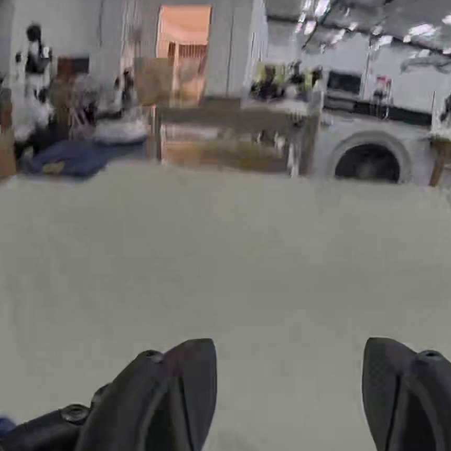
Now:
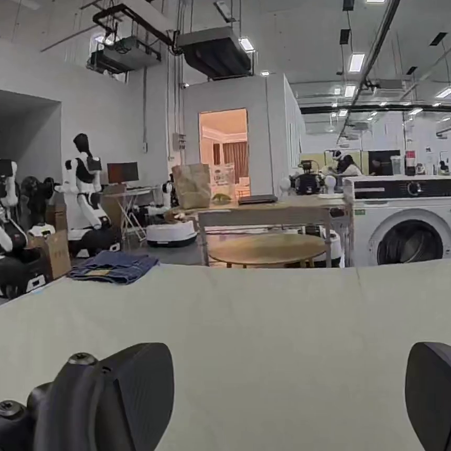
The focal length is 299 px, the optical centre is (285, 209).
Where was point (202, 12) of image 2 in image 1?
out of view
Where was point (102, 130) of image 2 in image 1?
[56, 21]
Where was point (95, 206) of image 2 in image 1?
[42, 102]
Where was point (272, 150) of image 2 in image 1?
[232, 54]
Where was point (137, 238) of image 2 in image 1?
[84, 138]
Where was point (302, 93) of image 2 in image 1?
[271, 0]
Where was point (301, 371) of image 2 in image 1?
[279, 275]
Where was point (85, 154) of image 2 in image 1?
[37, 46]
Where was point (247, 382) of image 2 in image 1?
[225, 284]
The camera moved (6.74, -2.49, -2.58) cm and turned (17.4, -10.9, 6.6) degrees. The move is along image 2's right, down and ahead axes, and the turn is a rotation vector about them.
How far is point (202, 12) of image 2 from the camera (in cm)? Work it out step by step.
Same point in image 1: out of view, so can't triangulate
Depth: about 618.2 cm
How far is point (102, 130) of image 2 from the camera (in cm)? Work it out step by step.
Same point in image 1: (56, 21)
Lens distortion: too large to triangulate
Depth: about 481.1 cm
